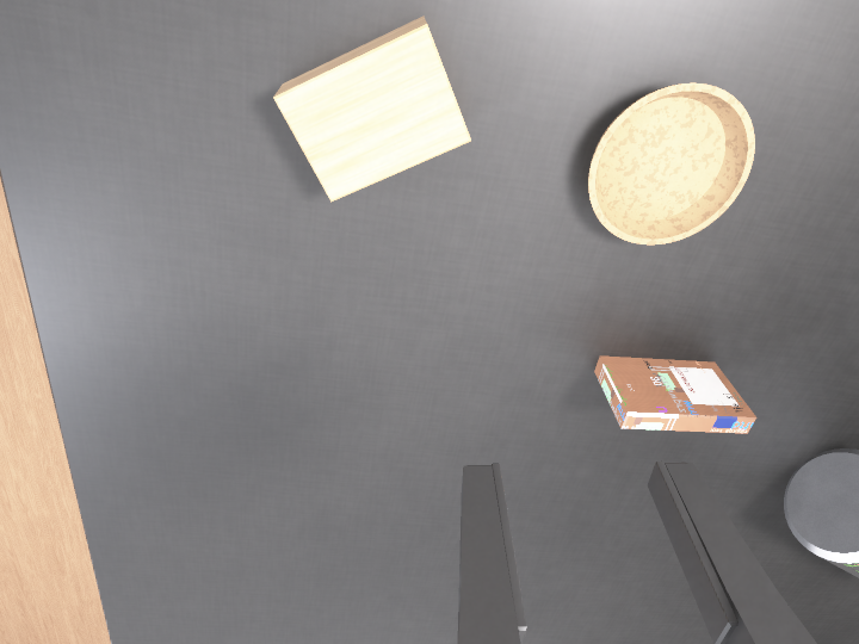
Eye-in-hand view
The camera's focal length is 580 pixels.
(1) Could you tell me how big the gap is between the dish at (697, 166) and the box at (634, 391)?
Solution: 3 in.
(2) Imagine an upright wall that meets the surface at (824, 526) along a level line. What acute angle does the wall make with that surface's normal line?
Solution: 90°.
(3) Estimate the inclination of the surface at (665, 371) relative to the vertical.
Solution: 0°.
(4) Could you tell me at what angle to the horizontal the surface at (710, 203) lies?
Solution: 64°.
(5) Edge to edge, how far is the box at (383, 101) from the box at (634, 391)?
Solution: 6 in.
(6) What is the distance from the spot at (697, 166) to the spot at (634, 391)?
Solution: 4 in.
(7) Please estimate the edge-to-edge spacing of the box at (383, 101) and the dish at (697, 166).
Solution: 2 in.
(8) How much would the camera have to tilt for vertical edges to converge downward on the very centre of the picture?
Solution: 34°.
